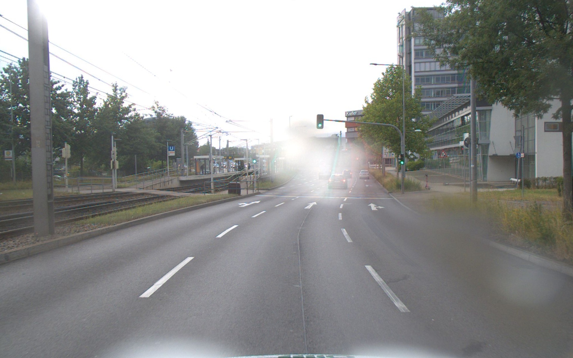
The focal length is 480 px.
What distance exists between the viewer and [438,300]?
6140mm

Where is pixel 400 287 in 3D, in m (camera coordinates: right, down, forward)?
(1.56, 1.52, 6.87)

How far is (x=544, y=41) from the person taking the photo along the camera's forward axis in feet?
28.7

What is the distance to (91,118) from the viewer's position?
216 ft

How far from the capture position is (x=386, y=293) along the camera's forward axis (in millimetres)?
6433

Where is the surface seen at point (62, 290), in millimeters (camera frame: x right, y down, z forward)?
(-3043, 1454, 6414)

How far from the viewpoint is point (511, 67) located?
10.8 metres

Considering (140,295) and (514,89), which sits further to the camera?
(514,89)

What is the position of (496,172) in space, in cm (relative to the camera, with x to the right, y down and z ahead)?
(2259, -36, 5304)

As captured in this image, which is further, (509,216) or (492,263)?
(509,216)

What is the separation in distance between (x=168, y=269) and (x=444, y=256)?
5.43 metres

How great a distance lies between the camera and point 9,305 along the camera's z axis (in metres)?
5.67

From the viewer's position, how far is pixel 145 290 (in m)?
6.41

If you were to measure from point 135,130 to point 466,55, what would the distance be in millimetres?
68831

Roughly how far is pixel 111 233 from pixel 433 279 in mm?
8503

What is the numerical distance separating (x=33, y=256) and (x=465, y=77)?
11.2m

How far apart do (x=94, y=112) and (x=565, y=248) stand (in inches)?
2527

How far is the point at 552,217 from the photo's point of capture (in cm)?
1114

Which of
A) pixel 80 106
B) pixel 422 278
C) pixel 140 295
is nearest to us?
pixel 140 295

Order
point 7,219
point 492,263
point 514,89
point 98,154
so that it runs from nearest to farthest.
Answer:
point 492,263 → point 514,89 → point 7,219 → point 98,154

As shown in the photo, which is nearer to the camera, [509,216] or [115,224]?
[509,216]

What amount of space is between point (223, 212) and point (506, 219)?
11.8 metres

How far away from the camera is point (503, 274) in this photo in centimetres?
796
